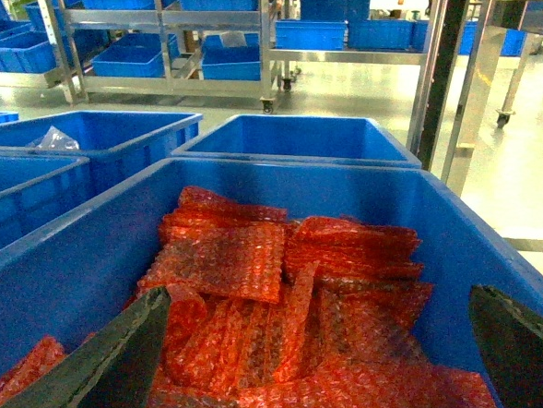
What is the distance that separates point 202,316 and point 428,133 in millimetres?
615

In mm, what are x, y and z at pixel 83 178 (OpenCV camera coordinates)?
(-247, -33, 494)

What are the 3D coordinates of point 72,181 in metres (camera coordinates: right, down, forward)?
(-0.249, -0.028, 0.471)

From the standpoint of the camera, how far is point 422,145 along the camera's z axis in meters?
0.743

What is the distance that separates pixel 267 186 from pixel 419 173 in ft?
0.648

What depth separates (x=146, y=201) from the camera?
1.349ft

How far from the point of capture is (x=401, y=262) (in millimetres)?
390

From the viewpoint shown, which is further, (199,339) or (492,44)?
(492,44)

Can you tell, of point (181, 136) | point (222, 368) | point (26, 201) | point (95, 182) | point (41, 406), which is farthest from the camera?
point (181, 136)

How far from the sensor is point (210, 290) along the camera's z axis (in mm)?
333

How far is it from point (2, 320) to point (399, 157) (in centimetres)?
51.2

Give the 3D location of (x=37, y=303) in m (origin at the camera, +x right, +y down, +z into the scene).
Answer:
(-0.159, 0.068, 0.253)

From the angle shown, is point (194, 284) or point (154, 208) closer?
point (194, 284)

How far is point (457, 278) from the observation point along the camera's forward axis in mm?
311

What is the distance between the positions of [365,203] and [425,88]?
34.3cm

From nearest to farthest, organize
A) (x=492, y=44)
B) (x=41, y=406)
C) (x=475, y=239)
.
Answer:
(x=41, y=406)
(x=475, y=239)
(x=492, y=44)

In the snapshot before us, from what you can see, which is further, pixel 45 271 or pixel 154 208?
pixel 154 208

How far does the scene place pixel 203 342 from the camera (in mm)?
273

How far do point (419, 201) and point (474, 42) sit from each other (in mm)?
399

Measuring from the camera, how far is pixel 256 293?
0.330 metres

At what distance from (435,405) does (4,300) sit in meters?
0.267

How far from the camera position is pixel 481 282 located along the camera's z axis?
27.0 cm

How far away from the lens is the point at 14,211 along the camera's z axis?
38.1cm
